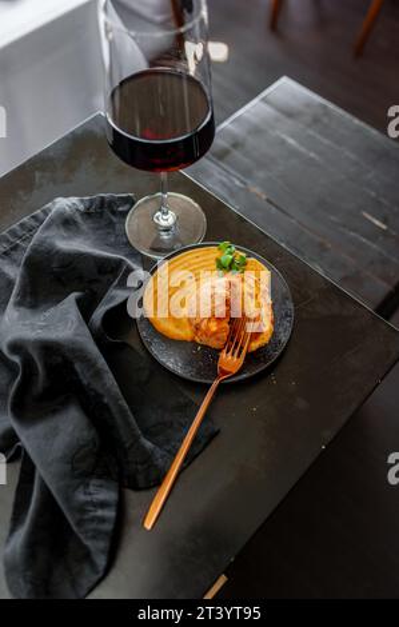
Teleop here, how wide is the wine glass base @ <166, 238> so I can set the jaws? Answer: 7.7 cm
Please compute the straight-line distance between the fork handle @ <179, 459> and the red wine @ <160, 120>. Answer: 27.9 cm
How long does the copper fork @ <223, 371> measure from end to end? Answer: 19.9 cm
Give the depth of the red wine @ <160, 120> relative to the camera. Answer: 81.2 cm
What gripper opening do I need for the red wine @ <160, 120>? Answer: 8.9 cm
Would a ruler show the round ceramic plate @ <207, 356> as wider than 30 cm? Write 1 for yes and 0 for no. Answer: 0
